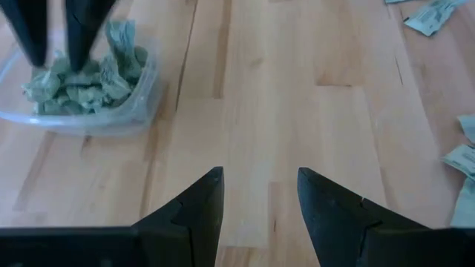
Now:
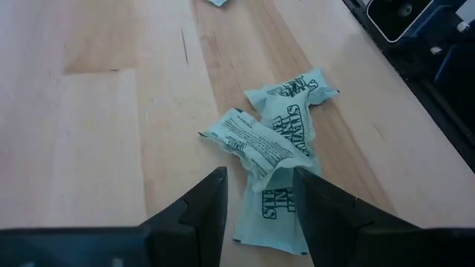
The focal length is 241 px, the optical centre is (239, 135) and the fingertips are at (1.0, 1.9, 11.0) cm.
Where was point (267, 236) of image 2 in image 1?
out of view
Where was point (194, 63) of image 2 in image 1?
[408, 87]
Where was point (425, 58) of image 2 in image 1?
out of view
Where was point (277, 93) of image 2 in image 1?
out of view
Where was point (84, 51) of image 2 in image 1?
[327, 68]
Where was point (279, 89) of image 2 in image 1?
out of view
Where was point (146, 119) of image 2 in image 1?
[376, 129]
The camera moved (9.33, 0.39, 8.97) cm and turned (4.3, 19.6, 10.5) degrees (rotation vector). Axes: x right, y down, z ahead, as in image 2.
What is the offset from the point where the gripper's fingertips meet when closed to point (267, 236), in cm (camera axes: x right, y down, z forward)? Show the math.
Match in image 1: out of view, so can't triangulate
Estimated depth ≈ 10.7 cm
Right of the camera = (x - centre x) · depth / focal length = (267 - 239) · 10.7 / 241 = 1.2 cm
Down from the camera = (y - centre y) · depth / focal length = (236 - 135) · 10.7 / 241 = 4.5 cm
From the fingertips = (right, down, depth) - fingertips = (1.2, 4.5, 10.7) - (1.0, 1.9, 11.0) = (0.2, 2.6, -0.3) cm
Is that point where the fingertips would close? no
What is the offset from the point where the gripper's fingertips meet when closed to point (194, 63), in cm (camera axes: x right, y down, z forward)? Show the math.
Match in image 1: (408, 87)
Lens distortion: small
Without the rotation = (408, 87) rotated by (-4.3, -19.6, -10.5) degrees = (297, 93)
Shift in x = 297 - 194 = 103 px
Pixels from centre = 297 - 239 = 58 px
Depth = (focal length · move right - pixels from centre · move ahead) / shift = (241 · 9.33 - 58 · 8.97) / 103 = (2248.53 - 520.26) / 103 = 1728.27 / 103 = 16.8 cm
Right of the camera = (x - centre x) · depth / focal length = (194 - 239) · 16.8 / 241 = -3.1 cm
Down from the camera = (y - centre y) · depth / focal length = (63 - 135) · 16.8 / 241 = -5.0 cm
From the fingertips = (right, down, depth) - fingertips = (-3.1, -5.0, 16.8) - (1.0, 1.9, 11.0) = (-4.1, -6.9, 5.8) cm
Is that point where the fingertips would close? no
